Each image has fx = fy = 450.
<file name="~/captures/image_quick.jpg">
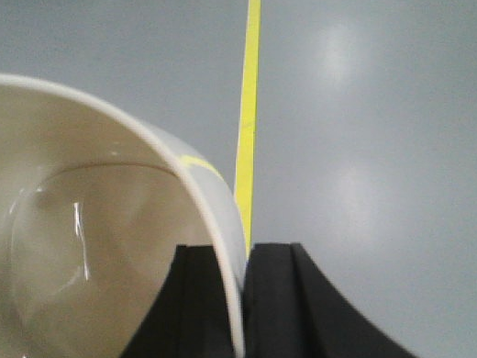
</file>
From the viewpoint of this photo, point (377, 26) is 1.9 meters away.
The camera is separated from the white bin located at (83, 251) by 0.2 meters.
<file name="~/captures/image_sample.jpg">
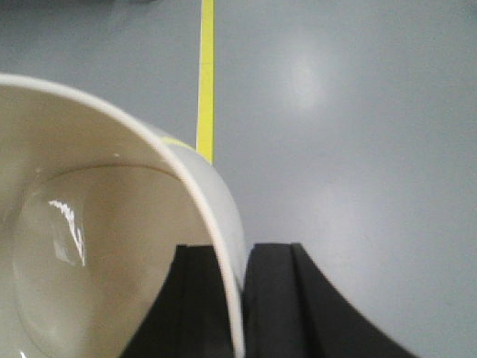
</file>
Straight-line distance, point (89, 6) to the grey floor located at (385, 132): 1.5 meters.
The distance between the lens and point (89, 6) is 2.1 meters.
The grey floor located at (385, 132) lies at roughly 1.5 meters from the camera.
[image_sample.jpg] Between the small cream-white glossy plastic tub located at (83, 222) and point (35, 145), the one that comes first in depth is point (35, 145).
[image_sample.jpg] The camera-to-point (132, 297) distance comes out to 0.2 meters.
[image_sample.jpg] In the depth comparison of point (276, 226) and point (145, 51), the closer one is point (276, 226).
